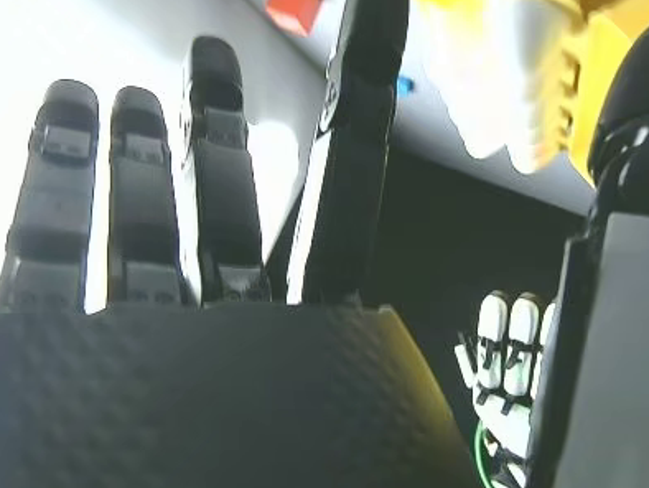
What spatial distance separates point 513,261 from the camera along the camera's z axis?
865 mm

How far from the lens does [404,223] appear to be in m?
0.89

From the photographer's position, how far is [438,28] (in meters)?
0.32

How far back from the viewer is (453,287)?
0.86 meters

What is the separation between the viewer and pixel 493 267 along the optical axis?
86.3cm

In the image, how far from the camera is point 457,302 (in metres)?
0.85

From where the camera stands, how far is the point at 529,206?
893 millimetres

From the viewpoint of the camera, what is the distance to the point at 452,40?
0.32 m
